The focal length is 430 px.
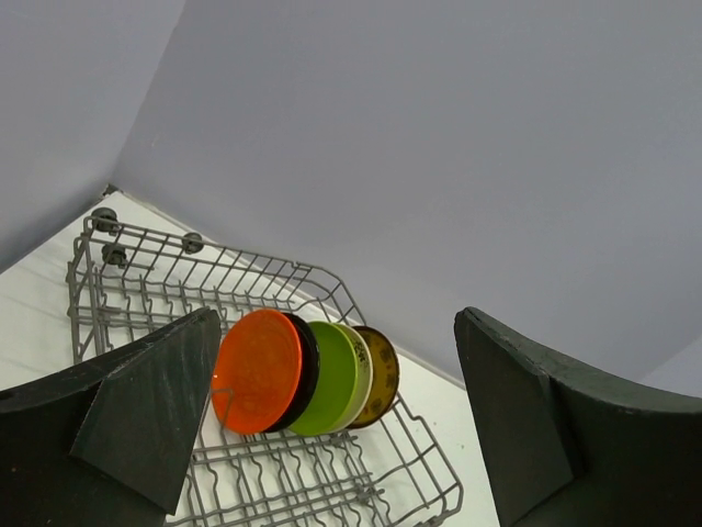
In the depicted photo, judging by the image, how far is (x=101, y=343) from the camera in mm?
492

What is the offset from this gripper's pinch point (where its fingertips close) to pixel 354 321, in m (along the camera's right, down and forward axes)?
(0.007, 0.092, 0.755)

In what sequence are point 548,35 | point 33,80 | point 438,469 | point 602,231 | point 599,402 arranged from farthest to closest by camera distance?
point 602,231 → point 438,469 → point 548,35 → point 33,80 → point 599,402

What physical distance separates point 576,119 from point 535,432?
29.73 inches

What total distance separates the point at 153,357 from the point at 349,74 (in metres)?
0.656

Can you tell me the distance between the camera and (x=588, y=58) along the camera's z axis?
0.659 metres

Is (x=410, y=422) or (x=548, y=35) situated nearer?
(x=548, y=35)

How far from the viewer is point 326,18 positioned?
62.8 centimetres

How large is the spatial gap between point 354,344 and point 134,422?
47.2 cm

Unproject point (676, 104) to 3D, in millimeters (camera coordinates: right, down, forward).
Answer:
(527, -269, 694)

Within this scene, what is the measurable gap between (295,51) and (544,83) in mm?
395

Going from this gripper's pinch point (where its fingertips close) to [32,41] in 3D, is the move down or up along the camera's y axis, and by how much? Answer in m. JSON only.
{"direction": "up", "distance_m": 0.210}

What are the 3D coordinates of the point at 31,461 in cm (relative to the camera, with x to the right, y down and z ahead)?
(-4.8, 2.9, 6.3)

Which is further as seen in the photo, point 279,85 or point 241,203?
point 241,203

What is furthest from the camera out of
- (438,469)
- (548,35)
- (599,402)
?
(438,469)

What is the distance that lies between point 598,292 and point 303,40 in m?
0.746

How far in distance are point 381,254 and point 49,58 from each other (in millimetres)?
577

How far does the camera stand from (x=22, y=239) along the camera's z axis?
55.0 cm

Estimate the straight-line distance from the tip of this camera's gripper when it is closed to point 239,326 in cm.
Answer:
43.1

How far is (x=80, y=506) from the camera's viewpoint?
0.076m

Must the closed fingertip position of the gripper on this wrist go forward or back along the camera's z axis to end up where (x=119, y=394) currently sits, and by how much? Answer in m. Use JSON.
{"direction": "back", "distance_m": 0.063}

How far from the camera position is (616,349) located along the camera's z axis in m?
0.967

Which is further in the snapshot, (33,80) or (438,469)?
(438,469)

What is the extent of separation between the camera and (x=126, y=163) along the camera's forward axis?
736mm

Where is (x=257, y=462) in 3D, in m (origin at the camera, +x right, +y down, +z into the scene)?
(-0.114, 0.227, 0.501)

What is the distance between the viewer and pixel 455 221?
2.625 feet

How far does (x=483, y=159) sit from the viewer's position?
73.9cm
